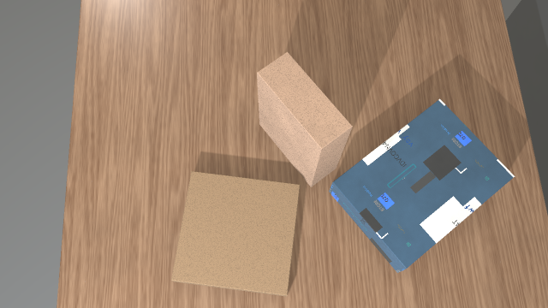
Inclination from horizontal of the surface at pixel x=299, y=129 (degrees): 89
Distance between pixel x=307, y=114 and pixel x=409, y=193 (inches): 8.7
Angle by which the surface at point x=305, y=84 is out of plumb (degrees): 90
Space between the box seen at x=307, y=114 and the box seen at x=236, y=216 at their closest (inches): 0.6
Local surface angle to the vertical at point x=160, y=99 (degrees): 90
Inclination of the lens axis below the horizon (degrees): 71
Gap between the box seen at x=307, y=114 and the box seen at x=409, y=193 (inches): 0.9
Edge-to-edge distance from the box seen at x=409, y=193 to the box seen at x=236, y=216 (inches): 1.9
